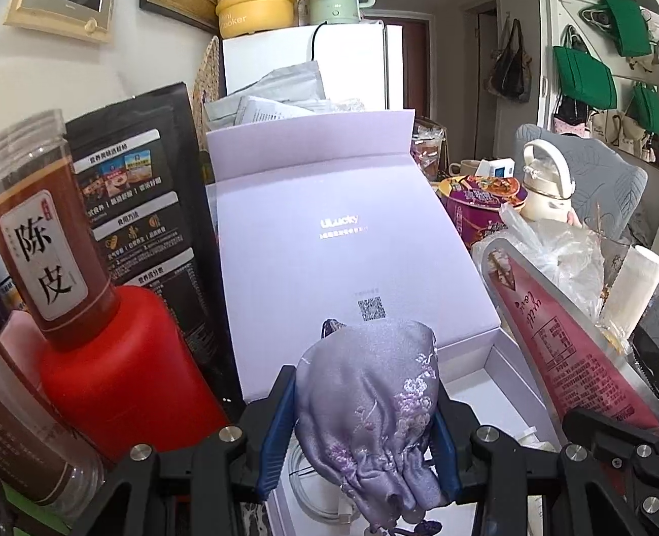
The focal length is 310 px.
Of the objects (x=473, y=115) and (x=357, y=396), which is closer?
(x=357, y=396)

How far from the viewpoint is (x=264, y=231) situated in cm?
27.3

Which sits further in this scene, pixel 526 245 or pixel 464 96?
pixel 464 96

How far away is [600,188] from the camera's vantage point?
1.464 feet

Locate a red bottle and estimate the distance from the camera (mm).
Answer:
(124, 371), 124 mm

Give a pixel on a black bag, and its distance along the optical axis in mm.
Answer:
(149, 224), 210 mm

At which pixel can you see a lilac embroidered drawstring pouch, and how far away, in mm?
(382,417), 81 mm

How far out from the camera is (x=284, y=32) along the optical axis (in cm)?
67.0

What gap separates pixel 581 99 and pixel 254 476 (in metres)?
2.011

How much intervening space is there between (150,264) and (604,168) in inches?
30.83

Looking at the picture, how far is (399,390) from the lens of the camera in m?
0.084

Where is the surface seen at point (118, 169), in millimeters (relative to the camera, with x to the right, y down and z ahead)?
(-160, -77, 188)

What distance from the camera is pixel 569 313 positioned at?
102 mm

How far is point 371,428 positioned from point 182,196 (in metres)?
0.218

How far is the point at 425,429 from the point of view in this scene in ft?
0.269

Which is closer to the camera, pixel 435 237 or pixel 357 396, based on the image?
pixel 357 396

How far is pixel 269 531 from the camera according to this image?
0.531 ft

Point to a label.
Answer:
(47, 234)

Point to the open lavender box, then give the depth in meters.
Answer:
(469, 356), 0.246 meters

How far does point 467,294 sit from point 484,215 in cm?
16.8

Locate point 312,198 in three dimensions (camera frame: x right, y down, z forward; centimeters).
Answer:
(-1.7, -6.7, 29.5)

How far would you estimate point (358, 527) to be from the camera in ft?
0.524
